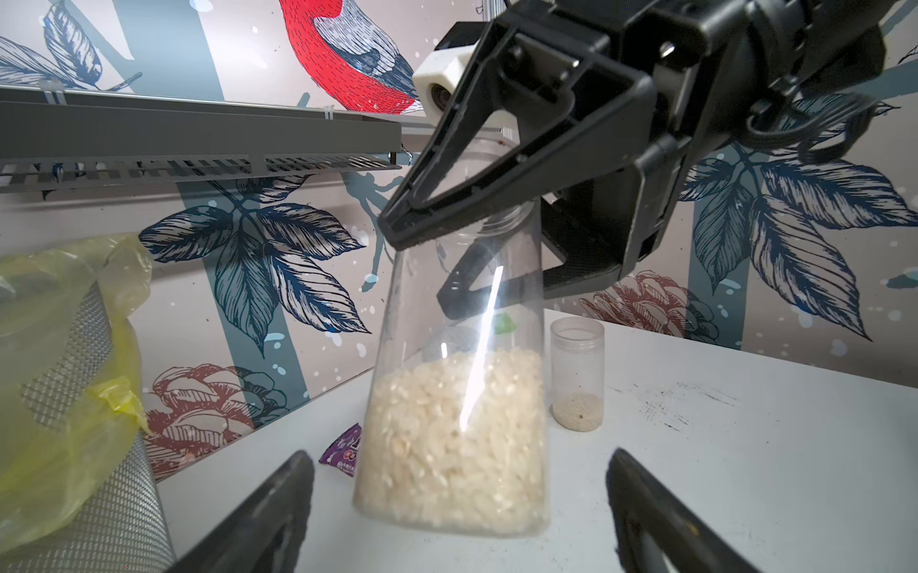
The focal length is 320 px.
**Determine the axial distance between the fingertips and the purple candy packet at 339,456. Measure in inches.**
Approximately 7.8 inches.

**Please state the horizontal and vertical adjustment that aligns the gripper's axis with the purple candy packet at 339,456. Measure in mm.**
You'd move 142 millimeters to the left and 269 millimeters down.

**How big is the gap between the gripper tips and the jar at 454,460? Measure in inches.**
My estimate: 1.0 inches.

